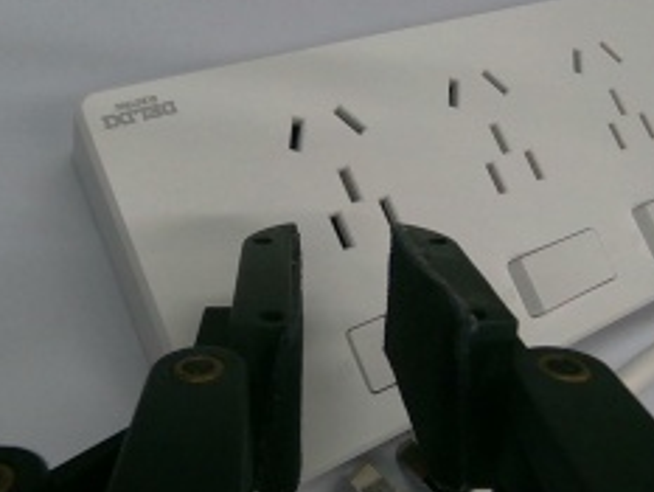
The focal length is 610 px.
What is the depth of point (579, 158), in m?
0.154
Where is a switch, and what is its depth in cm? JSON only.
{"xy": [565, 268], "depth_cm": 14.2}
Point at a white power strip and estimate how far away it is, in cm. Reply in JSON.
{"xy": [582, 130], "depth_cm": 15.7}
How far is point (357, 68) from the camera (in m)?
0.140
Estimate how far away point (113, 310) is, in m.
0.133
